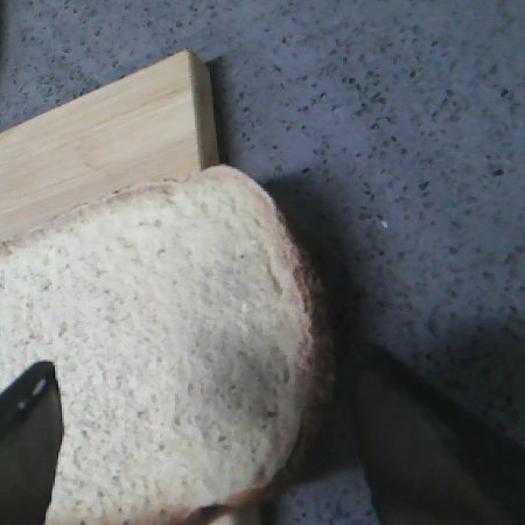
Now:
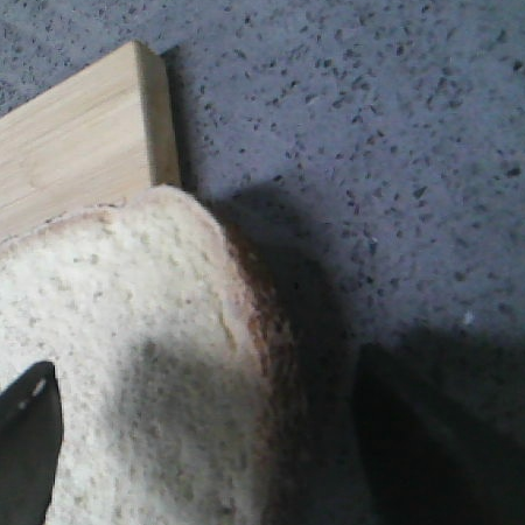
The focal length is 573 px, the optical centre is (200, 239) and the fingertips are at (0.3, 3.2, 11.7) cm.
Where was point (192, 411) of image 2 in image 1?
[243, 340]
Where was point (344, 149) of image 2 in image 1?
[363, 150]
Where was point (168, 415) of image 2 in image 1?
[222, 344]
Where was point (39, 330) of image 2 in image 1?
[105, 280]
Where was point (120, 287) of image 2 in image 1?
[181, 245]
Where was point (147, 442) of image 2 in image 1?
[204, 365]
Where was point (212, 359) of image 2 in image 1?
[262, 301]
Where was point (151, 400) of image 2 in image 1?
[207, 333]
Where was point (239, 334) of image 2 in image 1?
[285, 280]
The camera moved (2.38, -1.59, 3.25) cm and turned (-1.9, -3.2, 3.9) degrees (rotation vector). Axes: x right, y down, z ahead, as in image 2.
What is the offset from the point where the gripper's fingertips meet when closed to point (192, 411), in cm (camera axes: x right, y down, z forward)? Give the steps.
In image 1: (243, 340)
Lens distortion: small
Without the rotation = (243, 340) rotated by (1.9, 3.2, -3.9) degrees = (281, 317)
Parallax in y = 317 - 411 = -94 px
Pixels from centre = 317 - 239 = 78 px
Depth = (focal length × move down - pixels from centre × move ahead) / parallax = (573 × (-1.59) - 78 × 3.25) / (-94) = (-911.07 - 253.5) / (-94) = -1164.57 / (-94) = 12.4 cm
Right of the camera = (x - centre x) × depth / focal length = (192 - 200) × 12.4 / 573 = -0.2 cm
Down from the camera = (y - centre y) × depth / focal length = (411 - 239) × 12.4 / 573 = 3.7 cm
Offset = (right, down, depth) - fingertips = (-0.2, 3.7, 12.4) - (0.3, 3.2, 11.7) = (-0.5, 0.5, 0.7) cm
If I closed now, would that point be between the fingertips? yes
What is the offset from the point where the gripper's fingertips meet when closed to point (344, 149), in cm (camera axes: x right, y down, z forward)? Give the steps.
In image 1: (363, 150)
Lens distortion: small
Without the rotation = (363, 150) rotated by (1.9, 3.2, -3.9) degrees = (392, 116)
Parallax in x = 392 - 344 = 48 px
Pixels from centre = 392 - 200 = 192 px
Depth = (focal length × move right - pixels from centre × move ahead) / parallax = (573 × 2.38 - 192 × 3.25) / 48 = (1363.74 - 624) / 48 = 739.74 / 48 = 15.4 cm
Right of the camera = (x - centre x) × depth / focal length = (344 - 200) × 15.4 / 573 = 3.9 cm
Down from the camera = (y - centre y) × depth / focal length = (149 - 239) × 15.4 / 573 = -2.4 cm
Offset = (right, down, depth) - fingertips = (3.9, -2.4, 15.4) - (0.3, 3.2, 11.7) = (3.6, -5.6, 3.7) cm
If I closed now, would that point be between the fingertips? no
